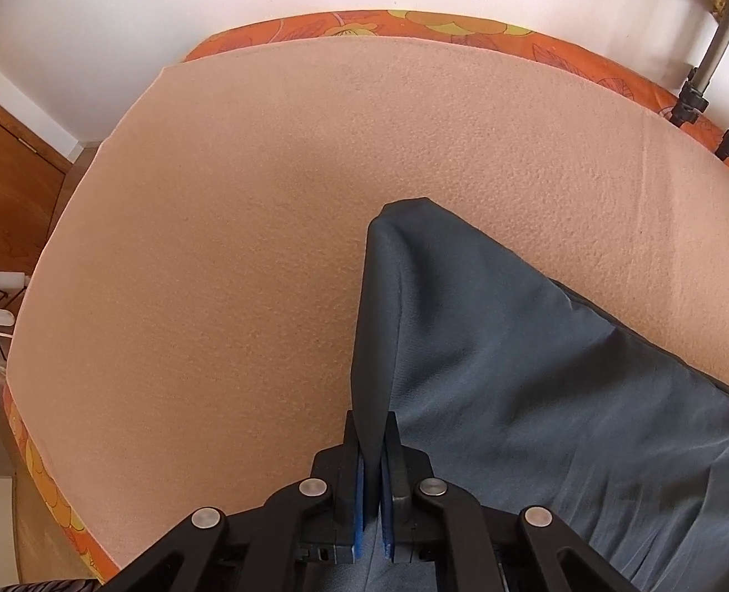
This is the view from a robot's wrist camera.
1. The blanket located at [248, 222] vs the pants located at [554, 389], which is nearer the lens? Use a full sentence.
Between the blanket located at [248, 222] and the pants located at [554, 389], the one closer to the camera is the pants.
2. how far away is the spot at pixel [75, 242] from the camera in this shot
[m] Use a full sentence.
The camera sees the spot at pixel [75, 242] at a depth of 0.264 m.
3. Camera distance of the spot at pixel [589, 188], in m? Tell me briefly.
The spot at pixel [589, 188] sits 0.173 m from the camera.
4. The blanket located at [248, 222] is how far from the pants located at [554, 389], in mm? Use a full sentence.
Going straight from the pants located at [554, 389] to the blanket located at [248, 222] covers 197 mm.
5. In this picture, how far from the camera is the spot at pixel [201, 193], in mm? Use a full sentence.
Seen from the camera, the spot at pixel [201, 193] lies at a depth of 228 mm.
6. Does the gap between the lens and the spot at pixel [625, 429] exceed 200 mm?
no
